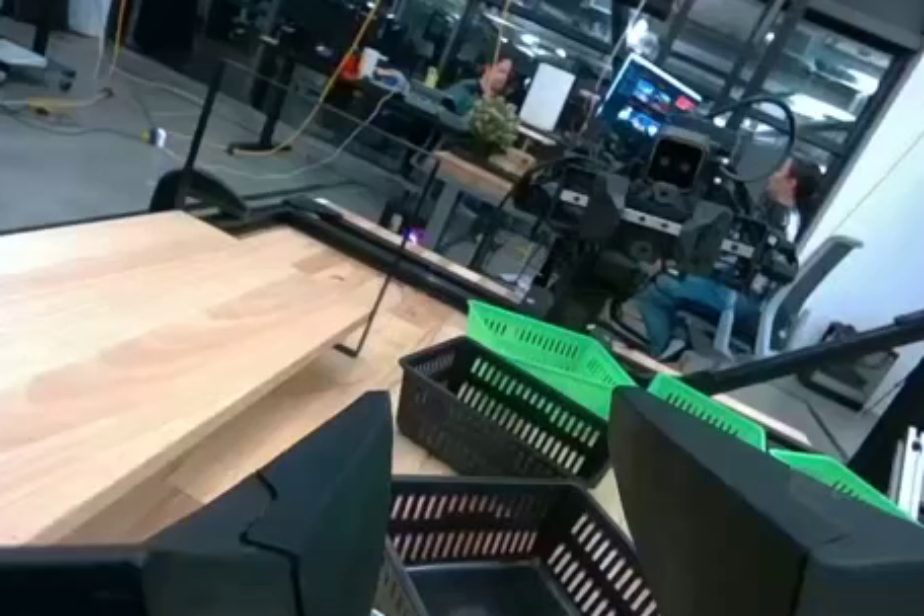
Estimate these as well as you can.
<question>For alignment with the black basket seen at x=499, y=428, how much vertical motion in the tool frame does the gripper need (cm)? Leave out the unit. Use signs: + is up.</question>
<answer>-16.8</answer>
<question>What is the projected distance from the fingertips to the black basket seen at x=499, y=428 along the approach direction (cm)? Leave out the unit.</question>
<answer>28.2</answer>
